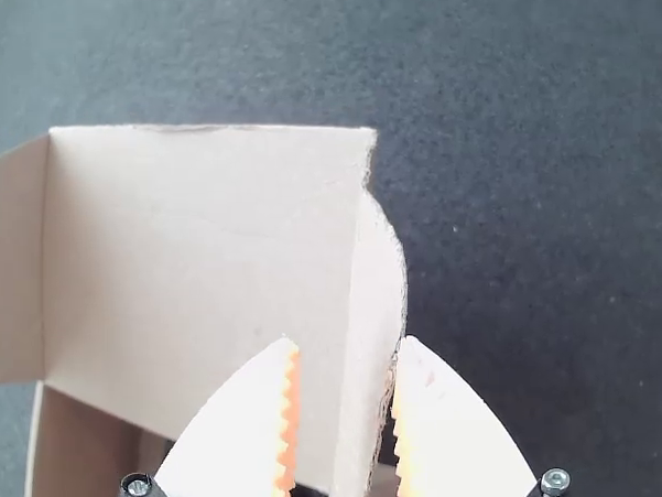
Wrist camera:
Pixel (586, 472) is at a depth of 9.7 inches.
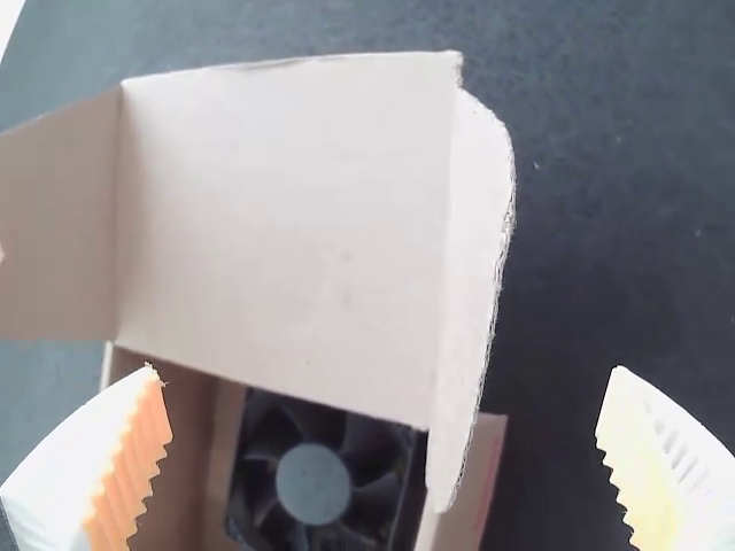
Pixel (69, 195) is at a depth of 9.7 inches.
